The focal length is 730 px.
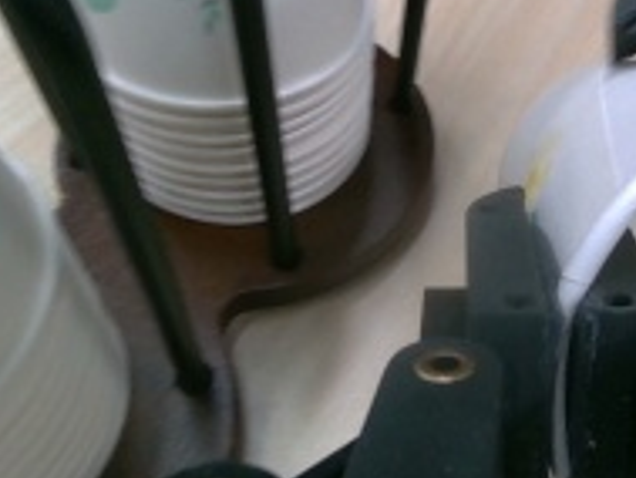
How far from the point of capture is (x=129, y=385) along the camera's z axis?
0.589 ft

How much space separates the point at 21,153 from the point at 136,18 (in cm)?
9.8

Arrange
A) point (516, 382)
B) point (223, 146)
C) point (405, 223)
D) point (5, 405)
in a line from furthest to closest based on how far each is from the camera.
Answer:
point (405, 223)
point (223, 146)
point (5, 405)
point (516, 382)

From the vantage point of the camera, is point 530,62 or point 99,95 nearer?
point 99,95

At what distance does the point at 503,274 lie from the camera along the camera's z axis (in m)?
0.081

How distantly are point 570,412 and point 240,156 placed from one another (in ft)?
0.379

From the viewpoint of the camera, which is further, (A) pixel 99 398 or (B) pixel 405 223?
(B) pixel 405 223

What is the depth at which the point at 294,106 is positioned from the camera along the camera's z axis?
0.171 meters

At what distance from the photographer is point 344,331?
0.198 meters

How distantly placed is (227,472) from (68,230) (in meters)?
0.153

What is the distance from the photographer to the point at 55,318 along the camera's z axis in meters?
0.136

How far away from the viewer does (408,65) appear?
0.212 meters

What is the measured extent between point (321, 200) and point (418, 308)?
40mm

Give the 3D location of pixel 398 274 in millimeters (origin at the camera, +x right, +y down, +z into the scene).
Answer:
(23, 10, 207)

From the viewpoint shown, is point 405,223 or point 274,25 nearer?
point 274,25

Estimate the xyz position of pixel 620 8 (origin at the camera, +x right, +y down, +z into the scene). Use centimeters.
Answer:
(4.7, -3.6, 10.5)

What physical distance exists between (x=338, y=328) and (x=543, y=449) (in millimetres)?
123

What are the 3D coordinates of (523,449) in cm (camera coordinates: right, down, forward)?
(2.2, 2.3, 7.6)

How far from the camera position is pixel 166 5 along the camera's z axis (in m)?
0.147

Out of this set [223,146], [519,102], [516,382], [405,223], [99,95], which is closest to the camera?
[516,382]

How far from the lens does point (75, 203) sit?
0.688 ft

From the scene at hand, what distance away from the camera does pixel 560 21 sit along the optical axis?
264 millimetres
